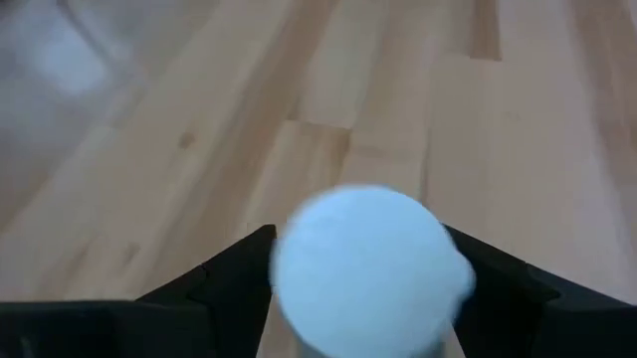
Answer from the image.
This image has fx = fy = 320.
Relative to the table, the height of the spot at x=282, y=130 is 0.000 metres.
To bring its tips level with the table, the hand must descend 0.045 metres.
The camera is 0.148 metres above the table.
